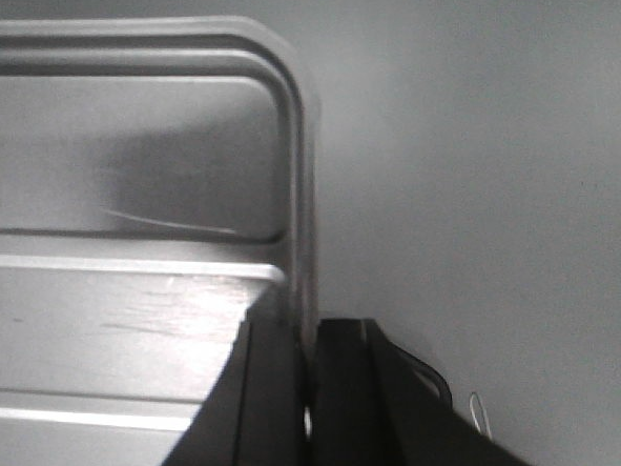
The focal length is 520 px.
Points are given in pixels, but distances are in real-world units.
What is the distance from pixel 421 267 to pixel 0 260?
3.096 feet

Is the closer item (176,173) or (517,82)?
(176,173)

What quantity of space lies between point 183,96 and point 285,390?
0.252 ft

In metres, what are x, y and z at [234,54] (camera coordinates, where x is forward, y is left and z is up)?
(0.119, 0.018, 0.041)

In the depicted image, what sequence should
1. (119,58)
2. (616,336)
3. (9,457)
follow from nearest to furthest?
(119,58) < (9,457) < (616,336)

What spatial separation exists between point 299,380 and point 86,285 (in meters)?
0.08

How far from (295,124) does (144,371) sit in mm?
81

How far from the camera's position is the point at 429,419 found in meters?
0.07

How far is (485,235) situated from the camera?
1.03 m

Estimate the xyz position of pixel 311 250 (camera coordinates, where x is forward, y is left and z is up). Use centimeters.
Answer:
(12.7, 0.0, -0.4)

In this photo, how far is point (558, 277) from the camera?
39.99 inches

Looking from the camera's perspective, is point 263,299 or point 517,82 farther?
point 517,82

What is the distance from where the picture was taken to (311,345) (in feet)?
0.35

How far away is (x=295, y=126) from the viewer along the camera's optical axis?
126mm

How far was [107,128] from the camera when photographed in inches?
5.22

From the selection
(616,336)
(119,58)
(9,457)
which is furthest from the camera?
(616,336)

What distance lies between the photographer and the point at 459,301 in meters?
1.03

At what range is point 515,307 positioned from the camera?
1018 millimetres

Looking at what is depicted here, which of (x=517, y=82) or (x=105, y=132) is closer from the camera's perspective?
(x=105, y=132)

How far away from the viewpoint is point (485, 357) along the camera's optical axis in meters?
1.01

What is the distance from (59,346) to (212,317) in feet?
0.15

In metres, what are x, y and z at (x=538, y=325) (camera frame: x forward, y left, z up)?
(1.015, -0.435, -0.176)

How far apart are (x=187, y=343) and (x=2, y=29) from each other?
0.297 ft
